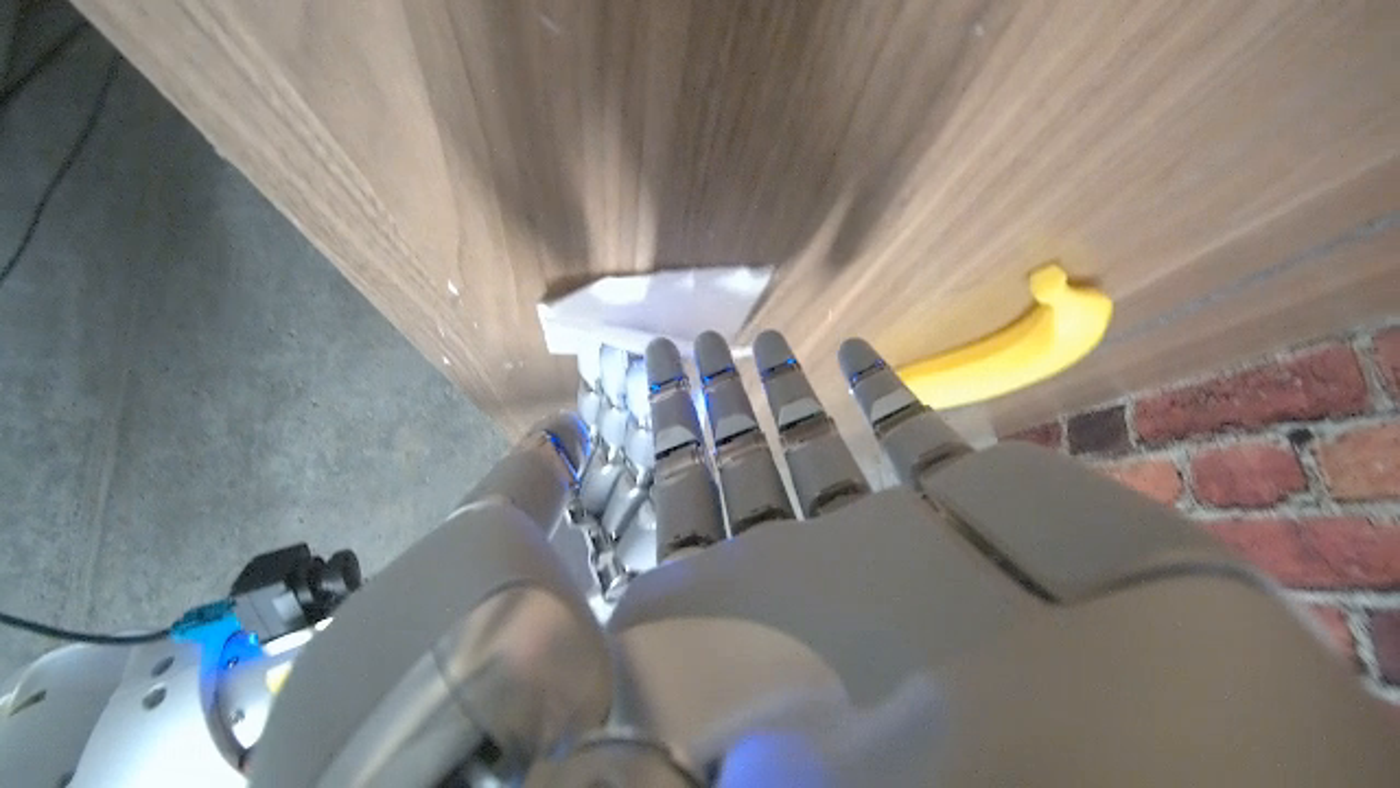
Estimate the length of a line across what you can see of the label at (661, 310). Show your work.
True size ≈ 10.1 cm
Opposite edges: (537, 310), (751, 310)
Size in the image = 751 − 537 = 214 px
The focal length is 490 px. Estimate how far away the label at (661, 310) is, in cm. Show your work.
Distance from the camera = focal length × true size ÷ size in the image = 490 × 10.1 ÷ 214 = 23.1 cm
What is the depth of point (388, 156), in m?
0.133
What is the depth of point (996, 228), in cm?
19.8
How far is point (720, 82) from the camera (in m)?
0.122
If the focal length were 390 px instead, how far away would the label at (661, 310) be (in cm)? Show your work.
Distance from the camera = focal length × true size ÷ size in the image = 390 × 10.1 ÷ 214 = 18.4 cm
